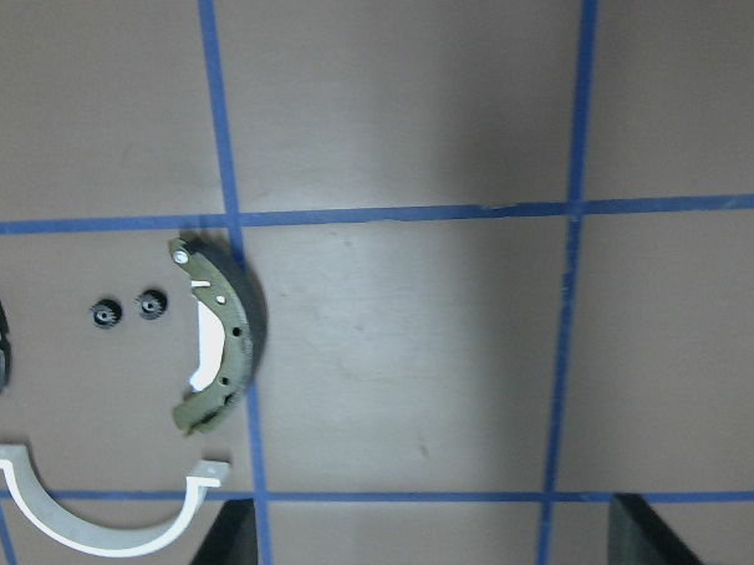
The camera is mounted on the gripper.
Estimate the left/right move needed to align the gripper with the small black bearing gear located at (152, 304). Answer in metres. Reply in plain English.
The sideways correction needed to align the end effector with the small black bearing gear located at (152, 304) is 0.20m to the left.

If the gripper moves 0.5m in the direction it points, is it still short of the small black bearing gear located at (152, 304), or not?
No.

Teleop question: on the wrist feed, do I drive up or down to aim at the small black bearing gear located at (152, 304)? Reply in plain English.
In image space, the end effector points at the small black bearing gear located at (152, 304) after moving up.

